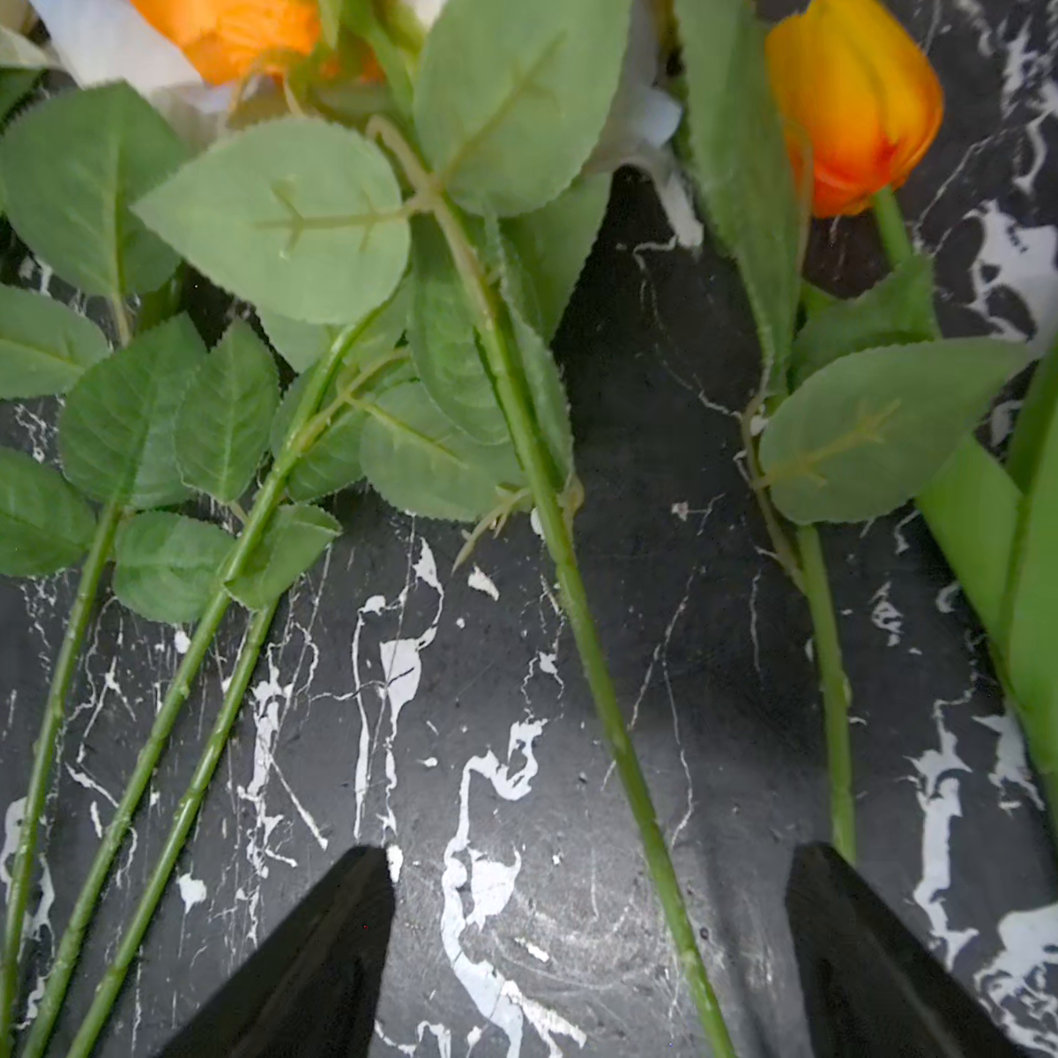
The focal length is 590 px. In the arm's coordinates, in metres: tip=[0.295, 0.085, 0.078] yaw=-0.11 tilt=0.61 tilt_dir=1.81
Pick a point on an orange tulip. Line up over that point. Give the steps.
Orange tulip: at (854, 82)
Going straight down, the gripper lands at: (638, 788)
Gap right in the image ≈ 0.049 m
Gap up in the image ≈ 0.142 m
Image right, in the arm's axes = (cos(yaw), sin(yaw)) = (cos(-0.11), sin(-0.11)) = (0.994, -0.110)
Image up, in the arm's axes = (-sin(yaw), cos(yaw)) = (0.110, 0.994)
Move = gap right × image right + gap up × image up = 0.049 × (0.994, -0.110) + 0.142 × (0.110, 0.994) = (0.064, 0.136) m
New position = tip + move = (0.295, 0.085) + (0.064, 0.136) = (0.359, 0.221) m
Distance to move = √(0.064² + 0.136²) = 0.150 m
Lined up already (within 0.02 m)? 0.150 ≥ 0.02, so no
